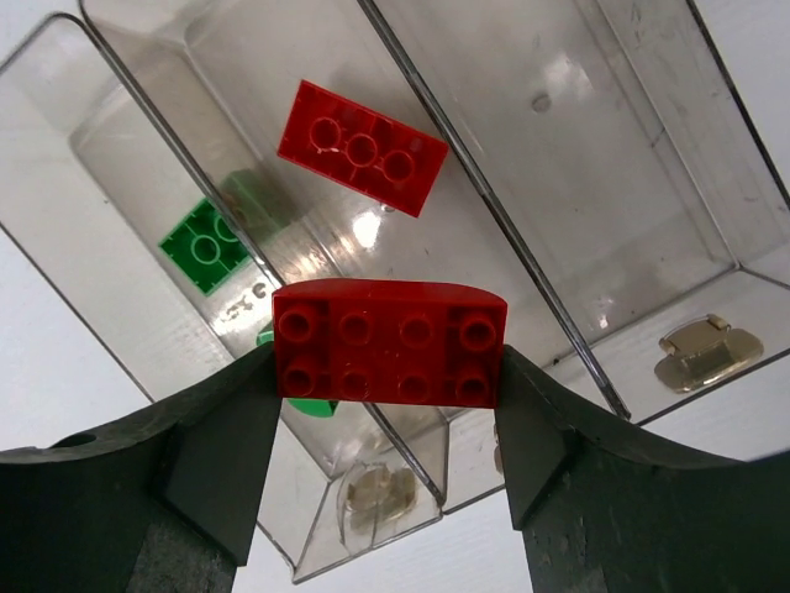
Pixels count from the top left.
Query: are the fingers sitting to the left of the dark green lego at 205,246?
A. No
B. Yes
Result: A
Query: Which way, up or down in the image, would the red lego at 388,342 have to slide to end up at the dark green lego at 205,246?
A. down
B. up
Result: B
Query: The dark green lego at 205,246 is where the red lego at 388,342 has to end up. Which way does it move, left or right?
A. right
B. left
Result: B
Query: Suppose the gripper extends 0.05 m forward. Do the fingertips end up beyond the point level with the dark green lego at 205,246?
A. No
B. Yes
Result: A
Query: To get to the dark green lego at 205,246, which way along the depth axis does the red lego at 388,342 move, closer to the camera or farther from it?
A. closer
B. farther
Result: B
